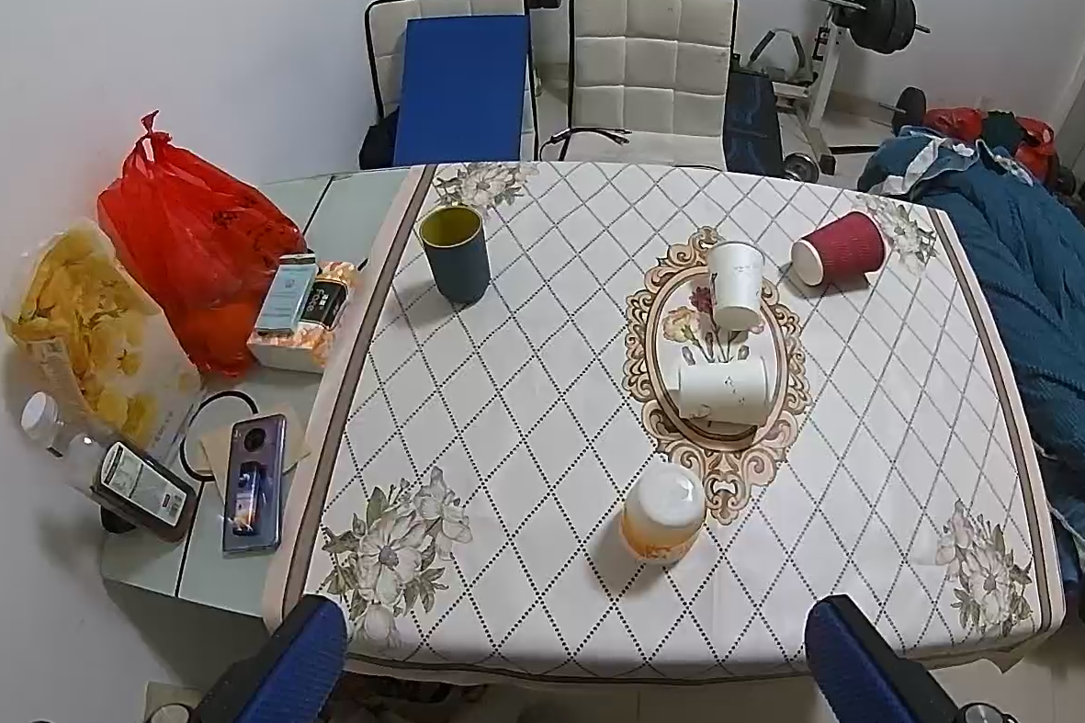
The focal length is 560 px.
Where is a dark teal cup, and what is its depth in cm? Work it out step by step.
Location: (454, 234)
Edge pixels: (428, 260), (486, 250)
Apparent size = √((486 - 428)² + (260 - 250)²) = 59 px
True size ≈ 6.5 cm
Distance from the camera = focal length · true size / apparent size = 560 · 6.5 / 59 = 61.7 cm
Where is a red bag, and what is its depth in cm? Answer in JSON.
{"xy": [198, 239], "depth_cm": 52.7}
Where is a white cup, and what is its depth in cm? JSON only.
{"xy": [734, 264], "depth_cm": 60.6}
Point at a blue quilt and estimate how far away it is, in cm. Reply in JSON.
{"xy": [1035, 264], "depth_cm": 121.3}
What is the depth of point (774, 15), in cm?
176.8
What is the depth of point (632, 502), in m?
0.46
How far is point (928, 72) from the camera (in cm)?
185.4
